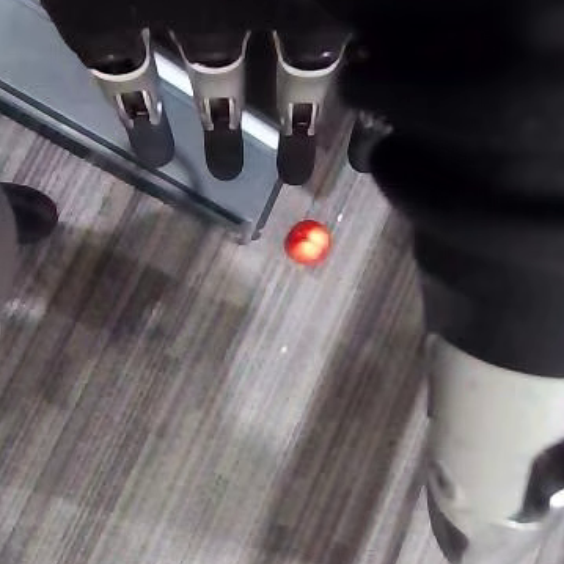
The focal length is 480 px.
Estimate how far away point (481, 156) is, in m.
0.06
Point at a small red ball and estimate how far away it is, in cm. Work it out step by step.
Position in the image: (307, 241)
Edges: (285, 241), (330, 241)
Span in the image = 330 - 285 = 45 px
Real span ≈ 5.9 cm
Distance from the camera = focal length × real span / span in the image = 480 × 5.9 / 45 = 62.9 cm
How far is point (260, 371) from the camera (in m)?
0.65
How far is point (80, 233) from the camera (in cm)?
57.1
